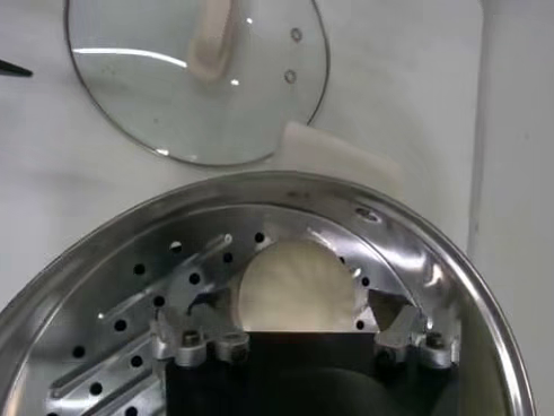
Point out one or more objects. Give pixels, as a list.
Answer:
- steamed baozi [298, 293]

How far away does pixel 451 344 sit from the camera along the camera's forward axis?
14.9cm

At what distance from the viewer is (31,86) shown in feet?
1.197

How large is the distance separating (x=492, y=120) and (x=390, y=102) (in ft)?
0.485

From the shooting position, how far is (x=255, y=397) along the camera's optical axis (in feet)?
0.414

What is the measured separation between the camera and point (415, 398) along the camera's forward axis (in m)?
0.131

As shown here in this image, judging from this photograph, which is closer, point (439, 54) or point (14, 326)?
point (14, 326)

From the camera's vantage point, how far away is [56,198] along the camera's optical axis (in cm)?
35.9

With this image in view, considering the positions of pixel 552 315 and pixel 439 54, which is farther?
pixel 439 54

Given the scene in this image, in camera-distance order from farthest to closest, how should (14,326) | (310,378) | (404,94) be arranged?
1. (404,94)
2. (14,326)
3. (310,378)

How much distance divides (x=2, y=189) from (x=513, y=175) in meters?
0.563

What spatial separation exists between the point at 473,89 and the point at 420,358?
50.6cm

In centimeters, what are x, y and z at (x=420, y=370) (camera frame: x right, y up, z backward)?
(5.8, -6.5, -14.6)

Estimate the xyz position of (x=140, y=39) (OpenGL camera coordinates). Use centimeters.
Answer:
(-14.8, 18.2, -40.1)

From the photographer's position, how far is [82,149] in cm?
37.1

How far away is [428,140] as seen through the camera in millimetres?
500

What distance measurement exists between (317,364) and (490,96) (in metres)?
0.517

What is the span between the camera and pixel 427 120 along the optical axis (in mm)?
504
